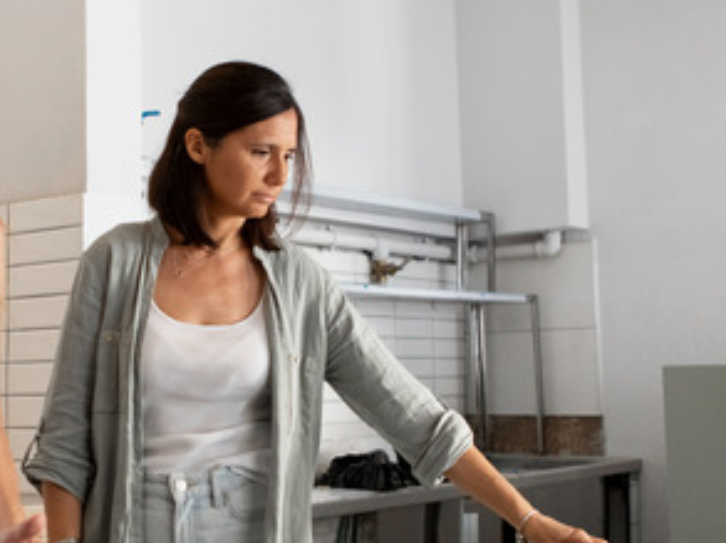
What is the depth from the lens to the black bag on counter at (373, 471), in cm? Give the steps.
Opposite edges: (317, 476), (419, 482)
Physical size parallel to the image plane ≈ 25.1 cm
Size in the image = √((419 − 317)² + (482 − 476)²) = 102 px
Focal length ≈ 1200 px
Depth = focal length × physical size ÷ size in the image = 1200 × 25.1 ÷ 102 = 295.3 cm
